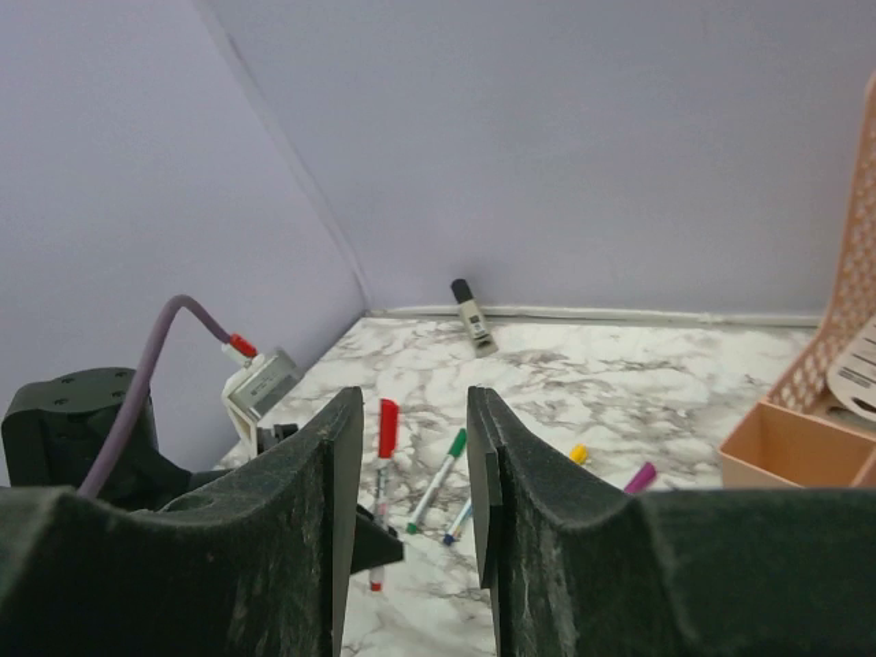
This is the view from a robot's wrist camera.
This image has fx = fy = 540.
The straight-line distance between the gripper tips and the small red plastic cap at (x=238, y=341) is 24.3 centimeters.
